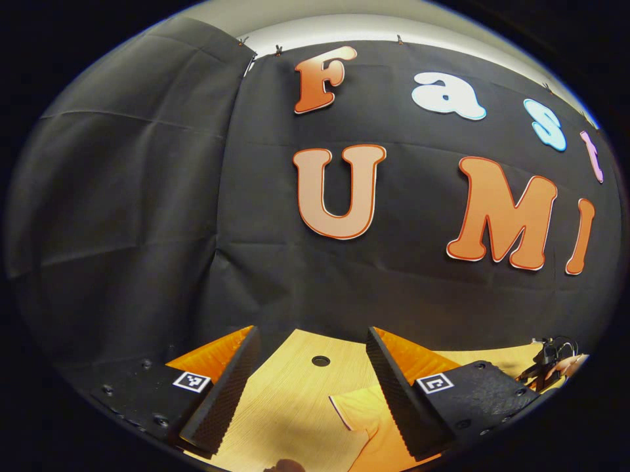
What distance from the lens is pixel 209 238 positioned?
2.183ft

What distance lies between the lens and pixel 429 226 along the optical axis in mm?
512

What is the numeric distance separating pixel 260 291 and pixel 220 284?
15.5cm

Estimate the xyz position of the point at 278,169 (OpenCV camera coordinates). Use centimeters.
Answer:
(-12.7, -26.4, 69.1)

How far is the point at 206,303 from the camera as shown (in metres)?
0.66

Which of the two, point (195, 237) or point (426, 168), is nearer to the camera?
point (426, 168)

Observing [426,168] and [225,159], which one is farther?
[225,159]

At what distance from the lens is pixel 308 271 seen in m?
0.72

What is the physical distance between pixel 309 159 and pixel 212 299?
66.3 cm

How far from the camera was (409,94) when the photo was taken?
45.7cm

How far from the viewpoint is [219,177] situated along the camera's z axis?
666 millimetres

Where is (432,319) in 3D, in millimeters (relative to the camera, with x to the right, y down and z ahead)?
(376, 300, 542)

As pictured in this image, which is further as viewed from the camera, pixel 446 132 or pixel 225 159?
pixel 225 159

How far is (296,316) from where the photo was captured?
767 mm

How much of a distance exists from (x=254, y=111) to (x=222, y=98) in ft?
0.53

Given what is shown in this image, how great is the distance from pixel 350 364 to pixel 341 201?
1.876 ft

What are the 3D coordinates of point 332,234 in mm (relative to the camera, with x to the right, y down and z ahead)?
(54, -6, 654)

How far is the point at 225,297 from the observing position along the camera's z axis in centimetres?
71.2

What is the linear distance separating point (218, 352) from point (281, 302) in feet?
2.23

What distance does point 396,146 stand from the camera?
512 millimetres

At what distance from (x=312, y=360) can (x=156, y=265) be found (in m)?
0.57
